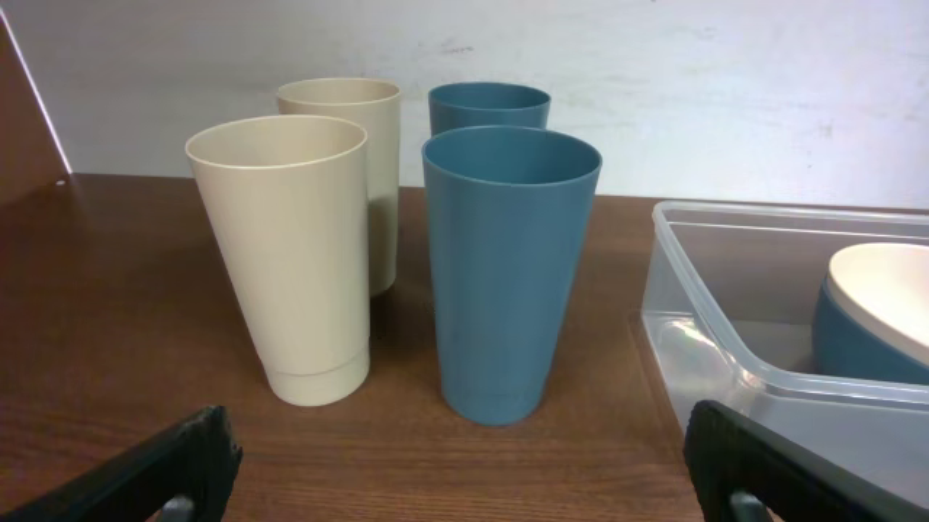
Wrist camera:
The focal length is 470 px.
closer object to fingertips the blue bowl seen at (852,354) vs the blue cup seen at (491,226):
the blue cup
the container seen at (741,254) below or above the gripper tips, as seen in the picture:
above
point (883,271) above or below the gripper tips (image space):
above
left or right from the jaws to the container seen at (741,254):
right
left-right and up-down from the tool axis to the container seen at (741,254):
right by 21.4 cm, then down by 8.3 cm
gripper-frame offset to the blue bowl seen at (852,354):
right by 24.1 cm, then down by 10.7 cm, then forward by 16.5 cm
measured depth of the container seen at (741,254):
36.4 cm
